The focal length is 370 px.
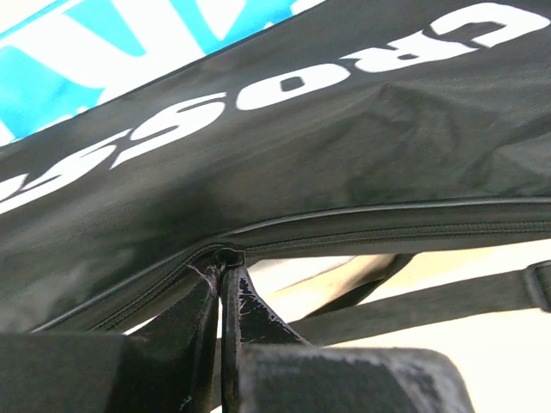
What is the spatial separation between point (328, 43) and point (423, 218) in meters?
0.117

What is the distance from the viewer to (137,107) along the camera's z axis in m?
0.206

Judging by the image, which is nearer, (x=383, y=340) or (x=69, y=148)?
(x=69, y=148)

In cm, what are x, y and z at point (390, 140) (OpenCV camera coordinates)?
(6.5, -3.7, 21.6)

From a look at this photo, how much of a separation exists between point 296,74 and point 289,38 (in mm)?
24

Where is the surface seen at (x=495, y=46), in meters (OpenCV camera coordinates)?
(0.132, -0.096, 0.232)

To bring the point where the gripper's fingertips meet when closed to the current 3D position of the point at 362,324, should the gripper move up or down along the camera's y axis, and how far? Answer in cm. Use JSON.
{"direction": "down", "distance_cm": 5.9}

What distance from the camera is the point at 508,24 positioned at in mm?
238

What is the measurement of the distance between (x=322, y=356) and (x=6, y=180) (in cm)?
21.7

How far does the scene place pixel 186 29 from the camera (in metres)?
0.210

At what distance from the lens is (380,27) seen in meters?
0.228

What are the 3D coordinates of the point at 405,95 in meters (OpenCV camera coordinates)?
(0.072, -0.061, 0.211)

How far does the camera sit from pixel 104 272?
191 mm

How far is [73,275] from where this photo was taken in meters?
0.187

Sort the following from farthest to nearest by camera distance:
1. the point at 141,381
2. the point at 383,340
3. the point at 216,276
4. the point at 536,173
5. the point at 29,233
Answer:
the point at 383,340
the point at 536,173
the point at 29,233
the point at 216,276
the point at 141,381

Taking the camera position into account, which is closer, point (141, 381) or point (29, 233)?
point (141, 381)

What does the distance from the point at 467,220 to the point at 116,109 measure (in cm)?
21.4

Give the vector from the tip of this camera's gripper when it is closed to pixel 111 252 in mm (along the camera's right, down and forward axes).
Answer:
(-68, -2, 42)

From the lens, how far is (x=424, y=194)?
231mm

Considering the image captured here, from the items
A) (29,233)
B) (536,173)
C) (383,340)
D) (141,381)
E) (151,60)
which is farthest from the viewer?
(383,340)

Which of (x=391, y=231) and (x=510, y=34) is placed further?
(x=510, y=34)

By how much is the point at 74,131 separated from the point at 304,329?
0.192 metres

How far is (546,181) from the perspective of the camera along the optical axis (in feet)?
0.764

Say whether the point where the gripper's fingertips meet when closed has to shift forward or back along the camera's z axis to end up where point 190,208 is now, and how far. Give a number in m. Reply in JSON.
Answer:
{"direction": "forward", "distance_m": 0.045}

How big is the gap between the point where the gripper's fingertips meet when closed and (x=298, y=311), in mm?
132

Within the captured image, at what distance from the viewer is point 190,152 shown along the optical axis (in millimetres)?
191

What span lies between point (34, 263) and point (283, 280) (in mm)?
143
